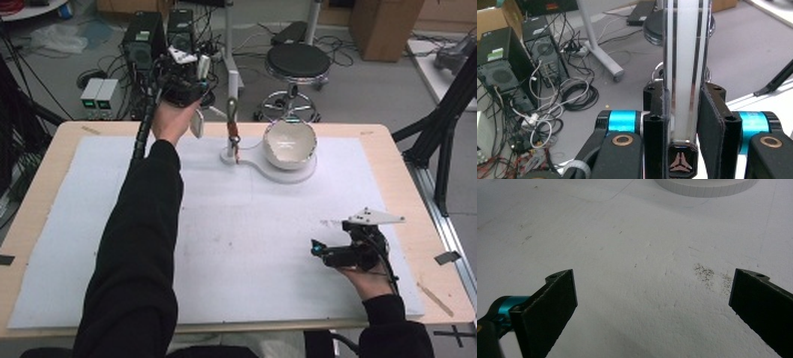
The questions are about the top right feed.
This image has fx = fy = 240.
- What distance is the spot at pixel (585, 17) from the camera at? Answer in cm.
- around 157.8cm
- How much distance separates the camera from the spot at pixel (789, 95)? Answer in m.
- around 0.416m
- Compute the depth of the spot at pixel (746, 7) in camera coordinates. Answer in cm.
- around 207.2cm
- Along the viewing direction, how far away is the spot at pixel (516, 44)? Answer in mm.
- around 1457mm
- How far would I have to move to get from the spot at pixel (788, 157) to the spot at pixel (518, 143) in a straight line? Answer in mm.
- around 1351mm
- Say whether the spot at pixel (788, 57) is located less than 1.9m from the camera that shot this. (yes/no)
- yes
